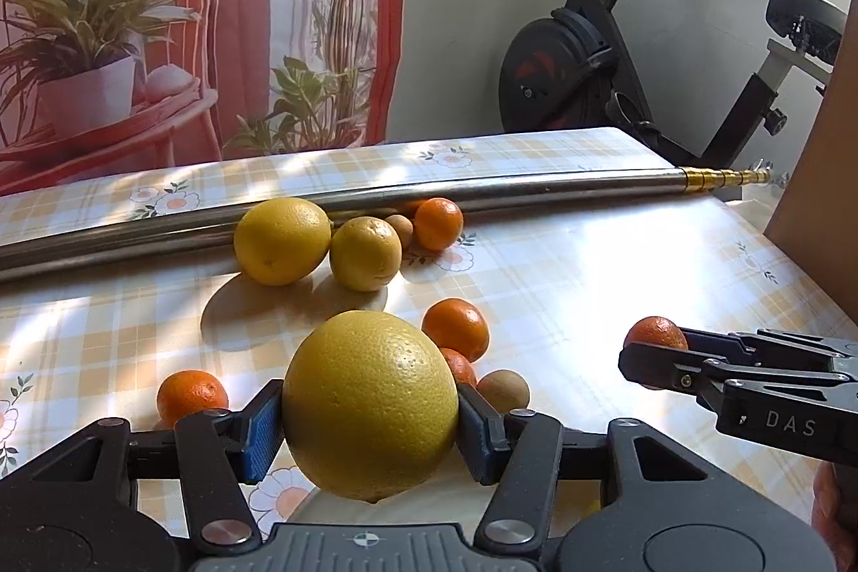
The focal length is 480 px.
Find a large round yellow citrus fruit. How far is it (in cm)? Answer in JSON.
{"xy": [370, 400], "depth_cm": 11.3}
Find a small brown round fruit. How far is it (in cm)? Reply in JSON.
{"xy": [503, 388], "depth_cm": 22.5}
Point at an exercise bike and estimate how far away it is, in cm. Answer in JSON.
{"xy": [567, 69], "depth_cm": 108.3}
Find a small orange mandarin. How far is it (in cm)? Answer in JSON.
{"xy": [189, 391], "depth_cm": 20.3}
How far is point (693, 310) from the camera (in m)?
0.308
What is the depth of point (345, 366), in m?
0.117
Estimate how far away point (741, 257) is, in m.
0.371
